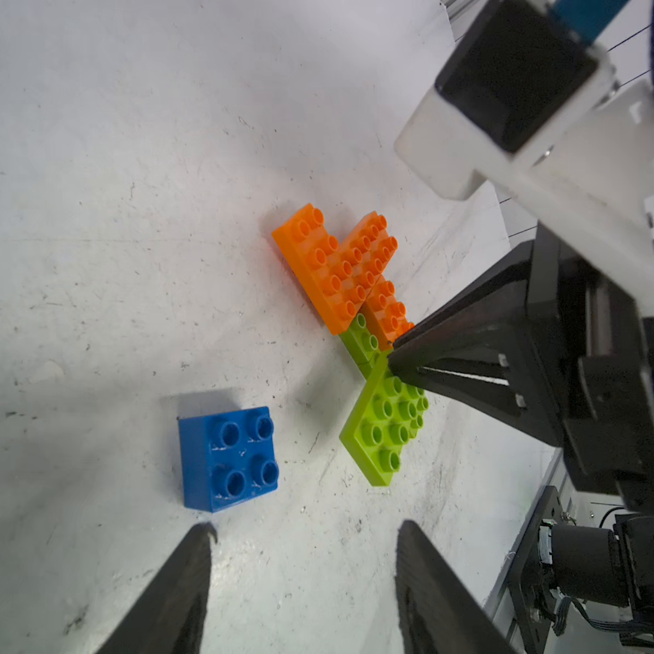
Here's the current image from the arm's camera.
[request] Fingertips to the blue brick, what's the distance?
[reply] Approx. 4.5 centimeters.
